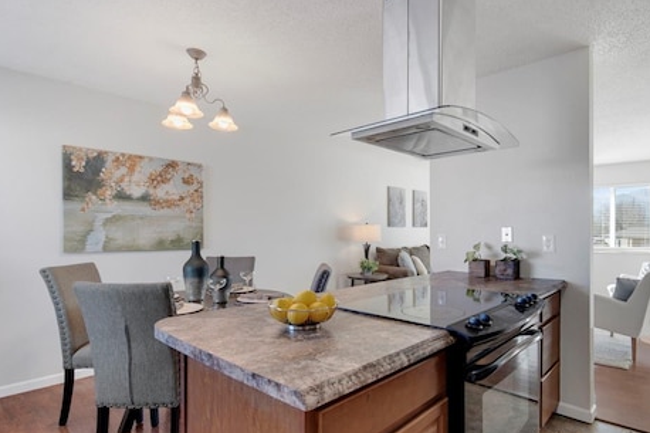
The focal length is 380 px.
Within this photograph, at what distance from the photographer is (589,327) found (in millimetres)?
2200

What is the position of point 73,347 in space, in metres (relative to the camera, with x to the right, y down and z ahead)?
(-1.48, 0.79, 2.44)

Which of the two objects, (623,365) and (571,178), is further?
(623,365)

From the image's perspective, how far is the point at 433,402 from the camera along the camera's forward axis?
1105mm

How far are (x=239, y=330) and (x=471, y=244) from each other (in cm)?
213

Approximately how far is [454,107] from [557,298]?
1.54m

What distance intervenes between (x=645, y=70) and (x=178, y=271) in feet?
14.1

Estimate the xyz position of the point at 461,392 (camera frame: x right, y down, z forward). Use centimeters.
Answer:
(44, 56, 113)

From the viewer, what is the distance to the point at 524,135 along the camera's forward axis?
257 cm

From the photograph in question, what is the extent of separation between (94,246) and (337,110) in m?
2.45

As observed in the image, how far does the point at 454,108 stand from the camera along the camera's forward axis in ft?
5.10

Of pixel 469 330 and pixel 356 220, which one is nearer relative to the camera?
pixel 469 330

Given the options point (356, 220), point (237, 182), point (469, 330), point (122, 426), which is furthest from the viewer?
point (356, 220)

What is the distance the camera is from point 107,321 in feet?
6.25

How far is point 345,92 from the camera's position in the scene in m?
3.40

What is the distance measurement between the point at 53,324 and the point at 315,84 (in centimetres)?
287

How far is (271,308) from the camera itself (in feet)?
4.07

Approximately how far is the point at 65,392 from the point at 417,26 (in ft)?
9.48

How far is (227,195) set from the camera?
4.21m

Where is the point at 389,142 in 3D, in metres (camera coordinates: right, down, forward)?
(0.34, -0.37, 1.96)

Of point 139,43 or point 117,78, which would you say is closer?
point 139,43

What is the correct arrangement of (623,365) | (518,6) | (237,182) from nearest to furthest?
(518,6), (623,365), (237,182)

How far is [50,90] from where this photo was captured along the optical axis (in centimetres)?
336
